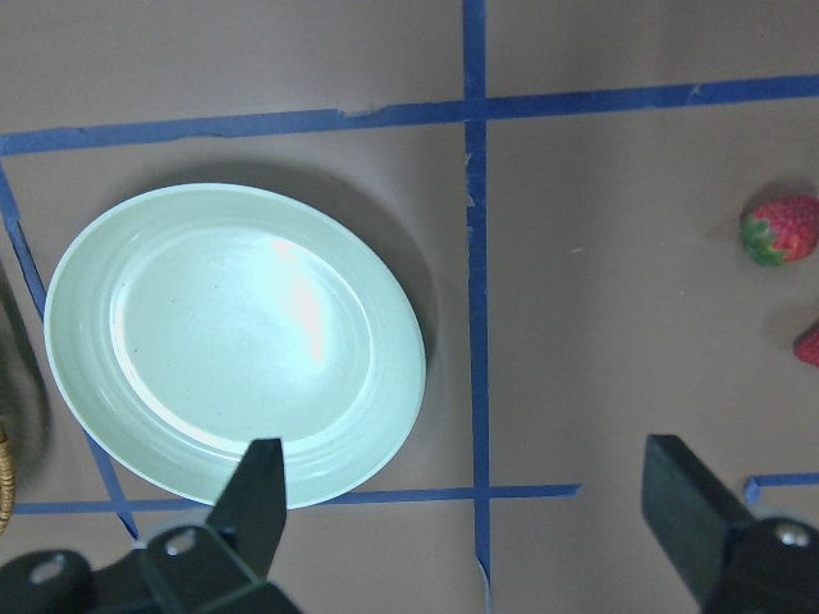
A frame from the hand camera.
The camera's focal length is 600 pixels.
**Where would you grab the strawberry near (781, 230), its left or right side, to pull it in toward the middle of the image?
a) right
b) left**
b

**Which side edge of the image, right or left, would the plate near (220, 316) reach if pushed sideways along the longest route out?
a) left
b) right**
b

